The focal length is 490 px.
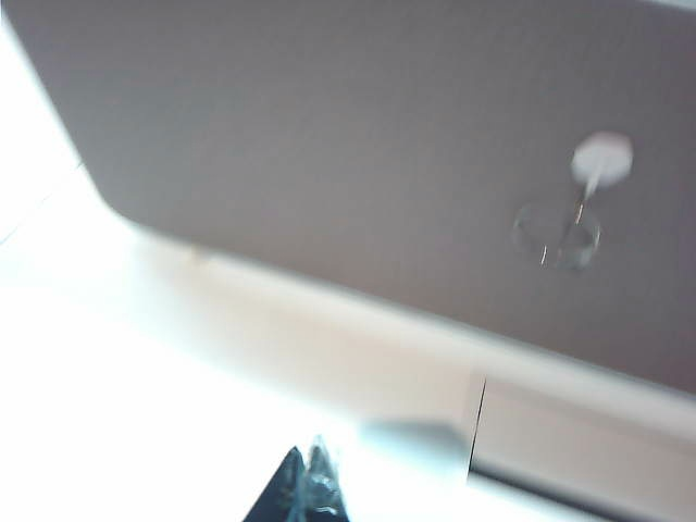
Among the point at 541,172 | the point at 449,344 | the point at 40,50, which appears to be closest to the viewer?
the point at 541,172

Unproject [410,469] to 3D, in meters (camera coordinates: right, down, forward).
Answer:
(0.048, 0.178, 0.421)

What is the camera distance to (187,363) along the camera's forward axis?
1.528 feet

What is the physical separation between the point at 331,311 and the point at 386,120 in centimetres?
24.8

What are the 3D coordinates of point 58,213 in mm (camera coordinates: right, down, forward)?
(-337, -52, 566)

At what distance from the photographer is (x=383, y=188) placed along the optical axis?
0.361 meters

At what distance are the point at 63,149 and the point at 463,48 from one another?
56.2cm

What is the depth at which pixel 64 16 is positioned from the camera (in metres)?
0.326

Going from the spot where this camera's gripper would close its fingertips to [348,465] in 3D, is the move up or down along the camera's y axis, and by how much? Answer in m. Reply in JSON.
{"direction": "down", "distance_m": 0.137}

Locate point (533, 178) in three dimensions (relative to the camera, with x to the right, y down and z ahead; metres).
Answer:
(0.113, -0.051, 0.313)

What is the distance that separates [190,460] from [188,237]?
0.698 ft

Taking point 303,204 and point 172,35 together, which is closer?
point 172,35

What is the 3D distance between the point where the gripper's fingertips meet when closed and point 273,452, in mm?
355

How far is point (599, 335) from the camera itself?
1.373ft

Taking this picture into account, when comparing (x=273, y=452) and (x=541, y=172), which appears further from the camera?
(x=273, y=452)

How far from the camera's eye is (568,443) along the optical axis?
1.452 feet

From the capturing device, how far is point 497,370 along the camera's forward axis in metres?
0.482

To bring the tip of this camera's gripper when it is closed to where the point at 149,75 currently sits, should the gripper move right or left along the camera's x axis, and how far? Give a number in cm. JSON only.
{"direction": "left", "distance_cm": 13.3}

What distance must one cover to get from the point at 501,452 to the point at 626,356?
13.6 cm

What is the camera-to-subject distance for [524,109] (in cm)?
27.7

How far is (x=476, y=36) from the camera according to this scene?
25.3cm

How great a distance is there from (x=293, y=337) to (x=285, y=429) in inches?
3.53

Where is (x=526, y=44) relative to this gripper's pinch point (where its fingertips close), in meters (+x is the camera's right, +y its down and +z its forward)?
(0.095, -0.145, 0.152)

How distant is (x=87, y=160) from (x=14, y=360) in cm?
19.6

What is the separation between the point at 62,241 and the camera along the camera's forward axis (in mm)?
541

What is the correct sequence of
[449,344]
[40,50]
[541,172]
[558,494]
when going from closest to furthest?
[541,172], [40,50], [558,494], [449,344]
